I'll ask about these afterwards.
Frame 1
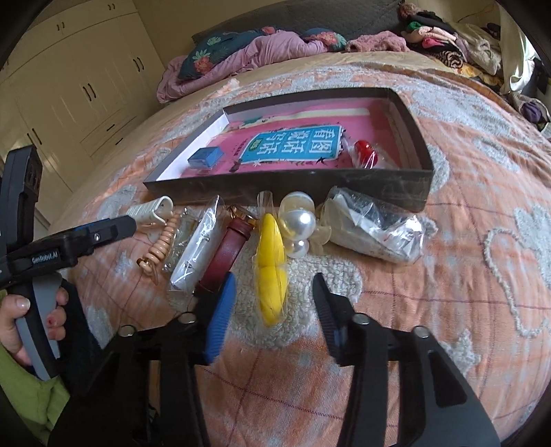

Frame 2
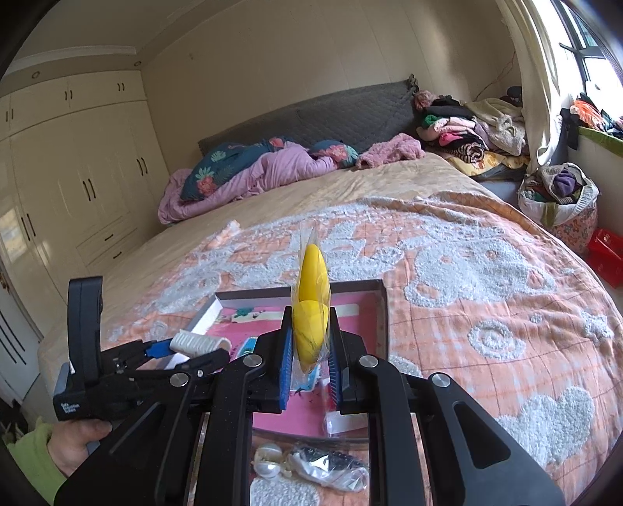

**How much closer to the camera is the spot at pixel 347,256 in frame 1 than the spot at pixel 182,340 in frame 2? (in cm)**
7.6 cm

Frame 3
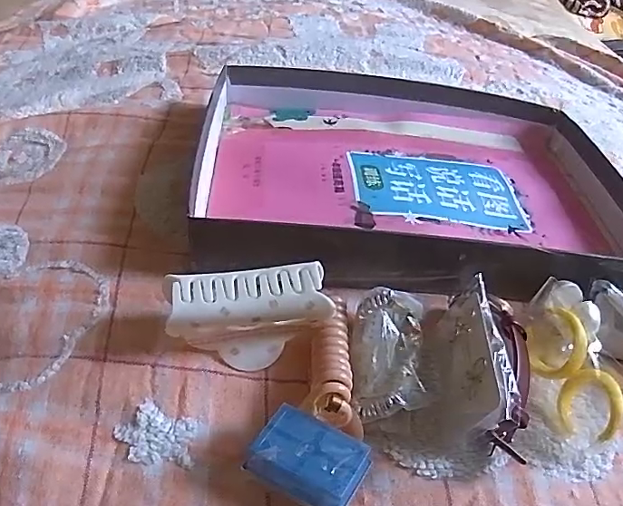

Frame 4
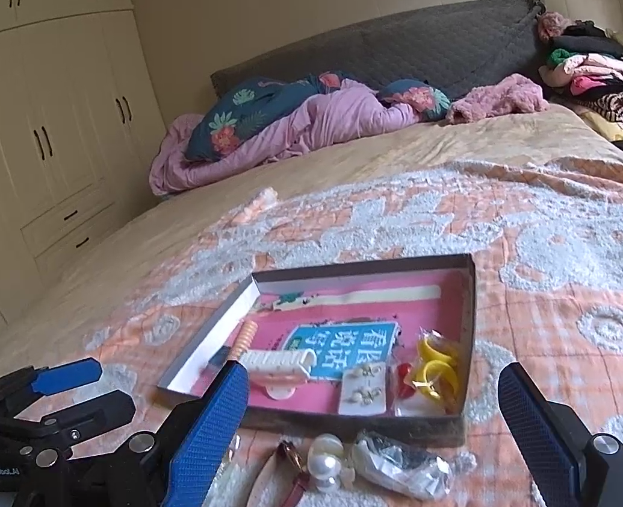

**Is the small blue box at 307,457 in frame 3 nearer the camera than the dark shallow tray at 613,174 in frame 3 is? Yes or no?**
Yes

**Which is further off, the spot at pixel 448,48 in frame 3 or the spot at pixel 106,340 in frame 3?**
The spot at pixel 448,48 in frame 3

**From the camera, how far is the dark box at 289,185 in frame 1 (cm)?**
About 16.0 cm

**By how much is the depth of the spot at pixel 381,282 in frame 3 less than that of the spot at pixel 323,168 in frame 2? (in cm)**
113.3 cm

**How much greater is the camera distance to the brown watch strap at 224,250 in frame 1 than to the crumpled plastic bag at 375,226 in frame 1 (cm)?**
About 2.0 cm

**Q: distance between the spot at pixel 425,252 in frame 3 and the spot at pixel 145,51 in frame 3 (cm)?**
About 42.5 cm

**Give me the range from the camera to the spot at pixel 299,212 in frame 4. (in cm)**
About 83.2 cm

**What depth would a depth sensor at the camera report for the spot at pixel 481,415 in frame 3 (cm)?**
About 21.8 cm

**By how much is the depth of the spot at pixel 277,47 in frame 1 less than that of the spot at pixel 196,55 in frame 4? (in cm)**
143.5 cm

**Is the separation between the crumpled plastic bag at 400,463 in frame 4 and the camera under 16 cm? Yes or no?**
No

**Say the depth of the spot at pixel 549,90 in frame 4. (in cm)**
About 143.8 cm

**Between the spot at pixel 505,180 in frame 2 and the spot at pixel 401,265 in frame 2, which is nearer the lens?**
The spot at pixel 401,265 in frame 2

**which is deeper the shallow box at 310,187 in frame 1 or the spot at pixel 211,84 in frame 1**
The spot at pixel 211,84 in frame 1

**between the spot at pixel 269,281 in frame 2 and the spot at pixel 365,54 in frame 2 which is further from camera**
The spot at pixel 365,54 in frame 2

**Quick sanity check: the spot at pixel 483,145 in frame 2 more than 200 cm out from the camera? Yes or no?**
No

